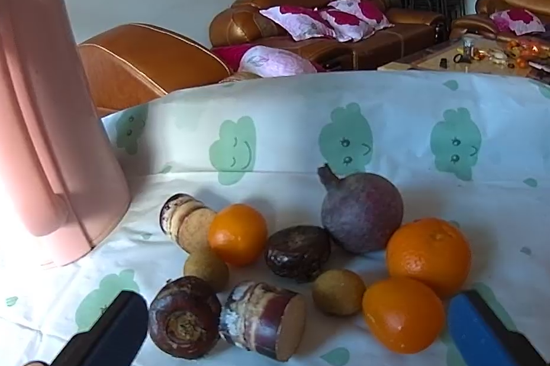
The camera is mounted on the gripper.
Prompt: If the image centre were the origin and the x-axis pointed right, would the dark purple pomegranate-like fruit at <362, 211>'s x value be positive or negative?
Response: positive

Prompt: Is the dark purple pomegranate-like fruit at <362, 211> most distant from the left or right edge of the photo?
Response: left

